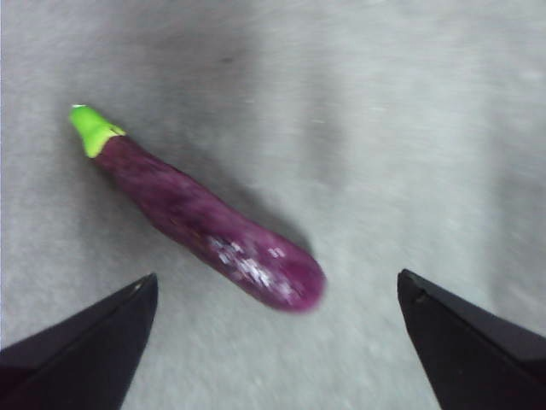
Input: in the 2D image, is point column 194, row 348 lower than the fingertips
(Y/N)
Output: Y
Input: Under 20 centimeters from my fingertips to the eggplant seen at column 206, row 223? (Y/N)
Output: Y
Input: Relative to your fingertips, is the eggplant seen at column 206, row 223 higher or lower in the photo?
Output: higher
